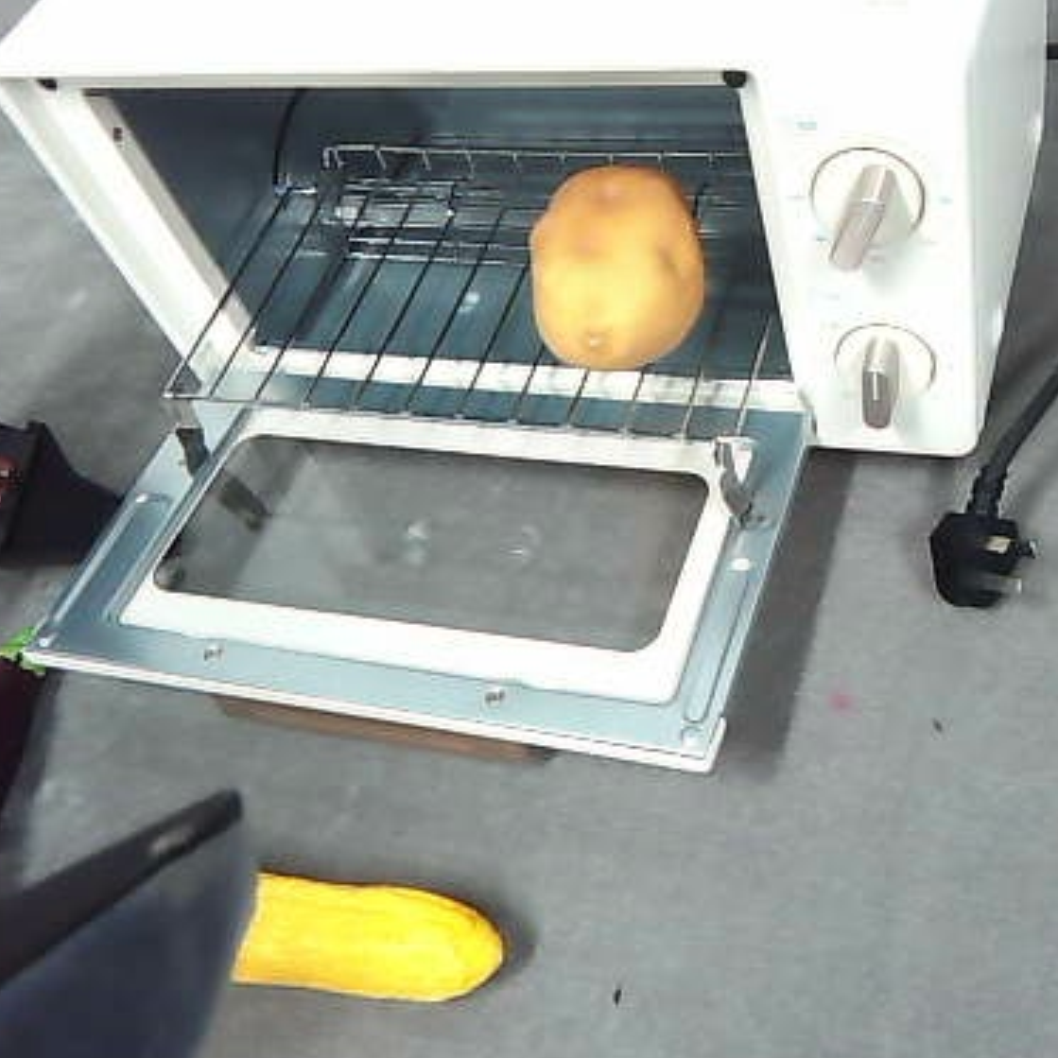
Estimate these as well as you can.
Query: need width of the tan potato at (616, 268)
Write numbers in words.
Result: Six centimetres.
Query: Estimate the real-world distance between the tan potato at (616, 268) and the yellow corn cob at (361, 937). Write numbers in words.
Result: Twenty-four centimetres.
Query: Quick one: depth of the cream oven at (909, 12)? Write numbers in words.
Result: Thirty-eight centimetres.
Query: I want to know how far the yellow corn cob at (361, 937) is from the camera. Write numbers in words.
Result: Forty-two centimetres.
